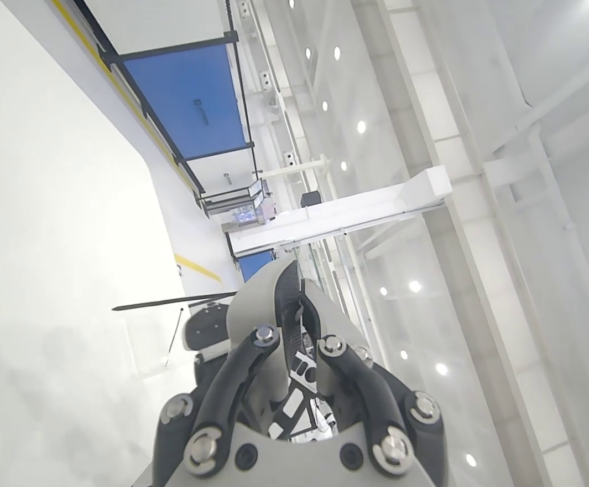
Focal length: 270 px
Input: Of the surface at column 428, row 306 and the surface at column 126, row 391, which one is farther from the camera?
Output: Between the surface at column 126, row 391 and the surface at column 428, row 306, the object deeper in the scene is the surface at column 428, row 306.
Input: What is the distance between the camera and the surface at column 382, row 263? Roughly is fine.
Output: The surface at column 382, row 263 is at a depth of 4.8 m.
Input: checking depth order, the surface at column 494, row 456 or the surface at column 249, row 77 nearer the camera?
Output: Looking at the surface at column 494, row 456 and the surface at column 249, row 77, the camera sits closer to the surface at column 494, row 456.
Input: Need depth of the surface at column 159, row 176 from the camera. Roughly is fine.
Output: As far as I can tell, the surface at column 159, row 176 is 2.4 m from the camera.
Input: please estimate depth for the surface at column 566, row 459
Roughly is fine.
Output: Along the camera's viewing axis, the surface at column 566, row 459 is 2.1 m out.
